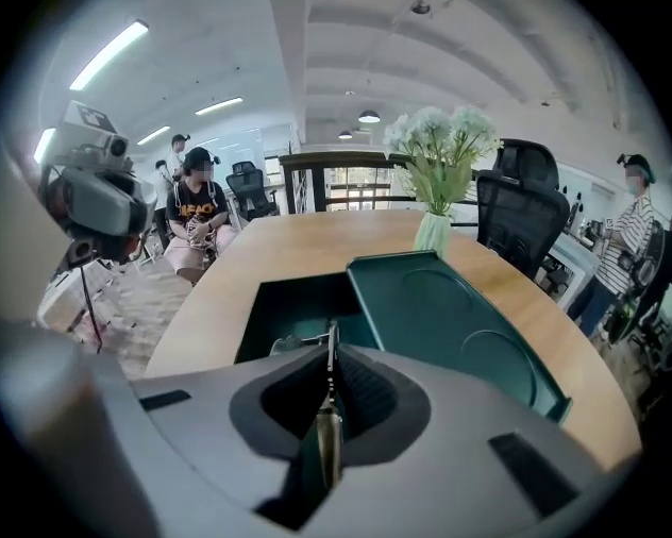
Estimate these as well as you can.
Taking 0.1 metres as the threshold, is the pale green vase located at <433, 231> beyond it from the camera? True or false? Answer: True.
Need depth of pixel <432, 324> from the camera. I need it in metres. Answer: ~0.129 metres.
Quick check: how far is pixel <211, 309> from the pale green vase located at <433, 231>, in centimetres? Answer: ~38.8 centimetres.
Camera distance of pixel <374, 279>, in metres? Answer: ~0.183 metres.
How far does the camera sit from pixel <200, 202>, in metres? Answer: ~1.045 metres.
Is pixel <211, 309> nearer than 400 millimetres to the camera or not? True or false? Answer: True.
